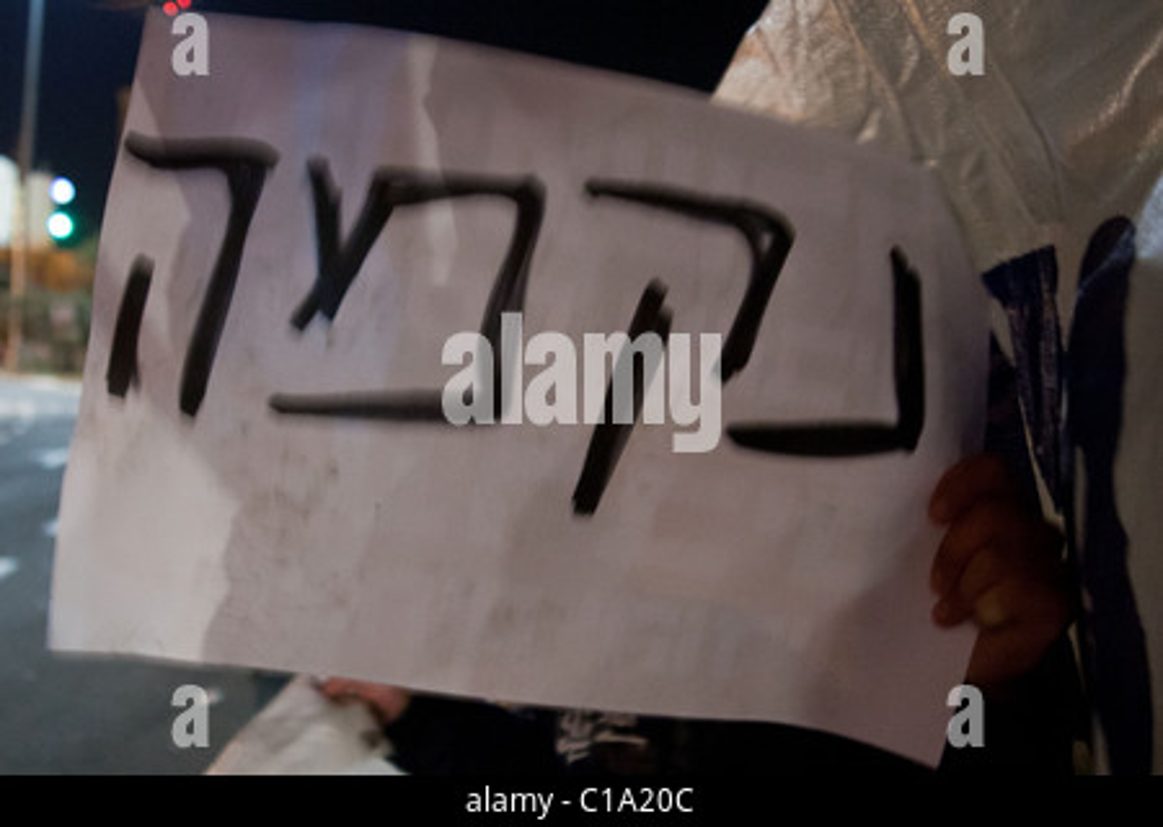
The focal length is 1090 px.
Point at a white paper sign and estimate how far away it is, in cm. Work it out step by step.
Pixel: (518, 505)
Edge pixels: (99, 303), (936, 474)
Size in the image = sqrt((936 - 99)^2 + (474 - 303)^2) = 854 px
True size ≈ 46.0 cm
Depth = focal length * true size / size in the image = 1090 * 46.0 / 854 = 58.7 cm
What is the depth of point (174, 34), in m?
0.575
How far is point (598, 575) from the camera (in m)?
0.585
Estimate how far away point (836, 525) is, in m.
0.592
